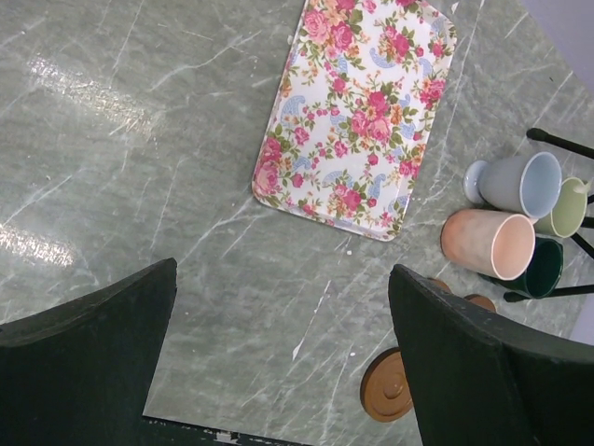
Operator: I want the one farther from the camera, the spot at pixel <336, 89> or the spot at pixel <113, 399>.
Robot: The spot at pixel <336, 89>
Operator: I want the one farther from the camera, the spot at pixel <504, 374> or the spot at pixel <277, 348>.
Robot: The spot at pixel <277, 348>
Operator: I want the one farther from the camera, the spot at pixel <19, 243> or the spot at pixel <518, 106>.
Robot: The spot at pixel <518, 106>
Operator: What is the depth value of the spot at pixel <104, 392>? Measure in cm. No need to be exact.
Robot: 9 cm
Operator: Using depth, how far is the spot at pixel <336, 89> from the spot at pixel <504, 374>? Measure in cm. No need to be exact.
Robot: 40 cm
